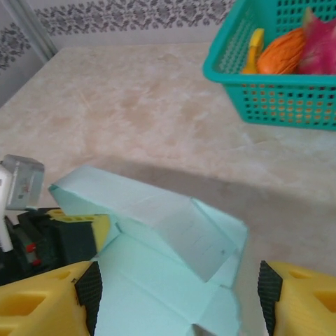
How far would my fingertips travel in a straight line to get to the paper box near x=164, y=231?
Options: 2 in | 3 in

3 in

